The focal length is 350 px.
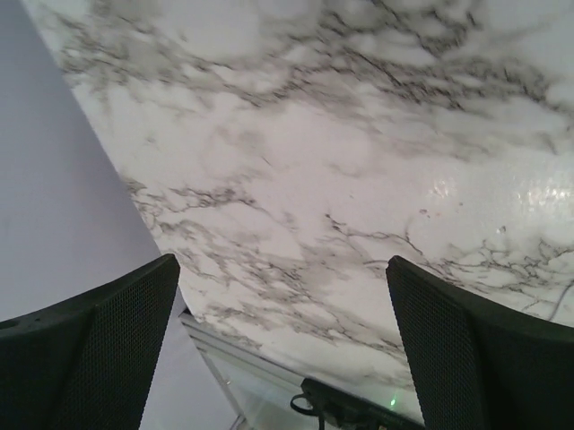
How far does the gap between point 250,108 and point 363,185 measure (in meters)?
0.08

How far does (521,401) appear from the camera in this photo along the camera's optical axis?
6.6 cm

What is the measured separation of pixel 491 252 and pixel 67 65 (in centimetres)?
35.1

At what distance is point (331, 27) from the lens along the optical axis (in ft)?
0.53

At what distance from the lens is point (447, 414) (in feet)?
0.31

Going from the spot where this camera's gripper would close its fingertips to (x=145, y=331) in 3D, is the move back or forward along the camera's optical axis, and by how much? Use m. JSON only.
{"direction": "back", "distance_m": 0.035}

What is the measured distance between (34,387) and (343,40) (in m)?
0.17

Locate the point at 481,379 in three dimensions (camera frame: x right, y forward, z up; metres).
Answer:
(0.043, 0.078, -0.036)

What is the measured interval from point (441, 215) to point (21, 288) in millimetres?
385

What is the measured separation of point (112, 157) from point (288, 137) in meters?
0.22

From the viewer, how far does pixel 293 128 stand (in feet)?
0.68

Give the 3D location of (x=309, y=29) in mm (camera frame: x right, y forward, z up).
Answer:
(11, 169, 90)

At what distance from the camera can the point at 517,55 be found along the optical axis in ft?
0.43

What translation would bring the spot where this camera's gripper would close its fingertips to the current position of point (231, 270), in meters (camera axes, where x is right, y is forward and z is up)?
(-0.048, 0.198, -0.036)

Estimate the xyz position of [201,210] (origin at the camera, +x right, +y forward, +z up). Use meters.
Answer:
(-0.077, 0.315, 0.006)

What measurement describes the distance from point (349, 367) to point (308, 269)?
123 millimetres

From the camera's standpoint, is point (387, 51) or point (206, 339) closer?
point (387, 51)

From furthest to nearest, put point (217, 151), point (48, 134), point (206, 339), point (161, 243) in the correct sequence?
point (206, 339) → point (161, 243) → point (48, 134) → point (217, 151)

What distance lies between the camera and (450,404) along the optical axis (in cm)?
9.2

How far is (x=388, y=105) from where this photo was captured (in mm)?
169

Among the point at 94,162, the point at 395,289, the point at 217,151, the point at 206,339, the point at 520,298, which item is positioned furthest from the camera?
the point at 206,339

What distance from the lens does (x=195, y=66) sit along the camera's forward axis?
22.1 cm

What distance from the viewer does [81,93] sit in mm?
313

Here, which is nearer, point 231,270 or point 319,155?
point 319,155

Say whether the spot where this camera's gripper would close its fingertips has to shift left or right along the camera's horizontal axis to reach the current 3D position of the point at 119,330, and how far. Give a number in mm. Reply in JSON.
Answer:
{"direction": "left", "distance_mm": 40}

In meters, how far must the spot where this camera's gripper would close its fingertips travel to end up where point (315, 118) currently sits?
0.09

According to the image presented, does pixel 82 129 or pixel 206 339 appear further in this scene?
pixel 206 339
